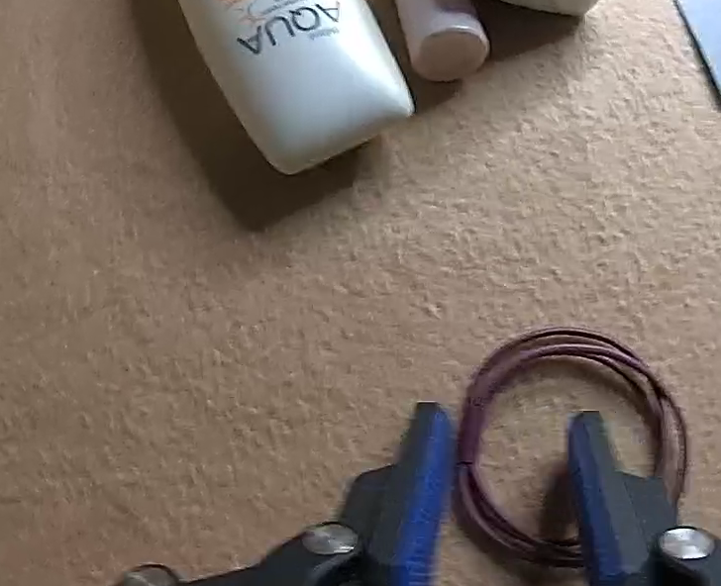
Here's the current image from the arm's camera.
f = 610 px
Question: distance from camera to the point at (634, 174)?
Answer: Roughly 14.7 centimetres.

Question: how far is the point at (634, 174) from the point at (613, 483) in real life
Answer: About 9.1 centimetres, straight-line.

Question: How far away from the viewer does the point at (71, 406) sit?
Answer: The camera is 13.7 centimetres from the point at (71, 406).

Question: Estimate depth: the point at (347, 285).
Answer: 14.2 centimetres, roughly.

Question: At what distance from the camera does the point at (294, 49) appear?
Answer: 13.9 centimetres from the camera.

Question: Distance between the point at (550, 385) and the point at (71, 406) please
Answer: My estimate is 11.5 centimetres.

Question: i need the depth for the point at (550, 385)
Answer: 13.1 centimetres from the camera.

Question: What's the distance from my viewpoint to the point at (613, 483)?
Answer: It's roughly 8.9 centimetres from the lens.

